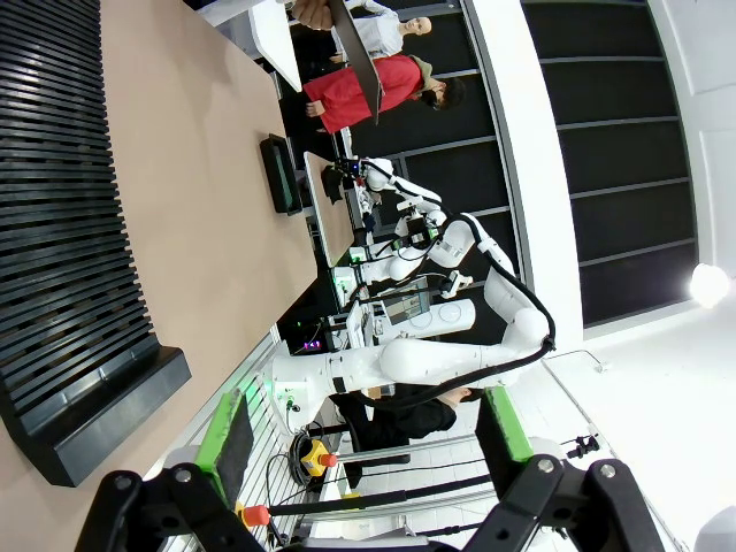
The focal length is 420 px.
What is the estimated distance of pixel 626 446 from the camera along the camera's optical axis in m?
2.899

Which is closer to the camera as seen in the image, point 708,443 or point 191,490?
point 191,490

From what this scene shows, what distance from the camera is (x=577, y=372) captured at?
4.355 meters

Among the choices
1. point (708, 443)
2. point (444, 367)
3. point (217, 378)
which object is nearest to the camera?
point (217, 378)

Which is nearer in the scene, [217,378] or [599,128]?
[217,378]

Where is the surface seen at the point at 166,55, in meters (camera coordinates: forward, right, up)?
(0.470, -0.278, 0.313)

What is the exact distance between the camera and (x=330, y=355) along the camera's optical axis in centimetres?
104.3

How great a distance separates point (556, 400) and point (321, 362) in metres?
3.790

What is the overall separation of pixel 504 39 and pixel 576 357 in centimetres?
393.6

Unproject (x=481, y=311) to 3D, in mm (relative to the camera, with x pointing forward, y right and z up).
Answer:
(5240, 1467, -372)

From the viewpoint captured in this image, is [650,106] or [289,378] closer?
[289,378]

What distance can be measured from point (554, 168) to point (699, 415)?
3162 mm

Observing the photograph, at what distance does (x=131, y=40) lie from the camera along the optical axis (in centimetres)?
38.3

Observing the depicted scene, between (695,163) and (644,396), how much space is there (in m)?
3.288

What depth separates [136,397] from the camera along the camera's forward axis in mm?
269

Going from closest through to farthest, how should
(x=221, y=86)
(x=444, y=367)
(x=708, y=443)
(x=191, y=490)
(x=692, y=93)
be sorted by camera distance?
(x=191, y=490) → (x=221, y=86) → (x=444, y=367) → (x=708, y=443) → (x=692, y=93)

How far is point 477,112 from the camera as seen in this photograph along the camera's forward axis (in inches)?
181.57

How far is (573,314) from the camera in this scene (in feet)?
15.898

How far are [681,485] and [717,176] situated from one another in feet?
12.983

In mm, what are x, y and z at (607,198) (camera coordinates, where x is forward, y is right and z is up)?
(4616, 3046, 1063)

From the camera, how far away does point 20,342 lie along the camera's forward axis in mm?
191

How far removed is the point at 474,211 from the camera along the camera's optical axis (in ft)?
16.182

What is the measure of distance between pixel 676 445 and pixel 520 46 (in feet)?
14.676
